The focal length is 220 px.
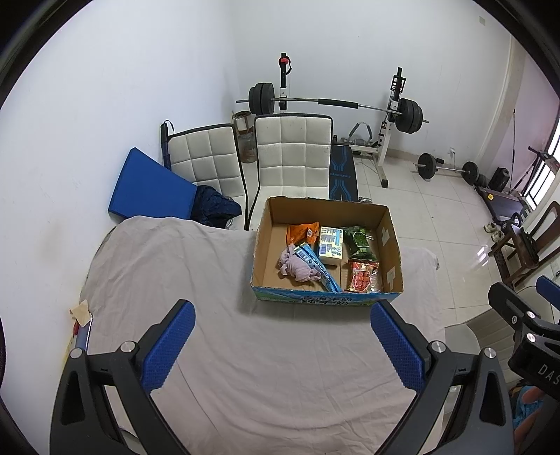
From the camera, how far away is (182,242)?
0.617 m

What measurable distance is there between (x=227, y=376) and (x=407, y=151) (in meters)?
2.570

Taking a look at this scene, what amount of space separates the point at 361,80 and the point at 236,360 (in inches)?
84.93

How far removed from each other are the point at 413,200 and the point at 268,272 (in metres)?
1.762

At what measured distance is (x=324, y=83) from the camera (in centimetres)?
156.2

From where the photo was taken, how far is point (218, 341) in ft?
1.468

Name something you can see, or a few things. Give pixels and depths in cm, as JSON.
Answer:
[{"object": "cloth-covered worktop", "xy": [273, 368], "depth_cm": 41.1}, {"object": "cardboard box", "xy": [327, 298], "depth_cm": 43.8}]

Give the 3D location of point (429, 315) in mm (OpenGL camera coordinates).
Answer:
(399, -211, -455)

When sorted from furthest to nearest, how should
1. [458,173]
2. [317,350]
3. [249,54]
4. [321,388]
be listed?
[458,173] → [249,54] → [317,350] → [321,388]

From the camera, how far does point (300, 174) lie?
113.5cm

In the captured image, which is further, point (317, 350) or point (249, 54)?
point (249, 54)

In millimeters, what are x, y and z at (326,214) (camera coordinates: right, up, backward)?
(121, 64, -576)

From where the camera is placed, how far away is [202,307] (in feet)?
1.629

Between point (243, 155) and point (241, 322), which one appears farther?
point (243, 155)

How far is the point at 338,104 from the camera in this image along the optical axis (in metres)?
1.462

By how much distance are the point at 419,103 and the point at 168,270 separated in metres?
2.408

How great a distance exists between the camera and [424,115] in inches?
62.33

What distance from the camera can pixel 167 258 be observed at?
580 millimetres
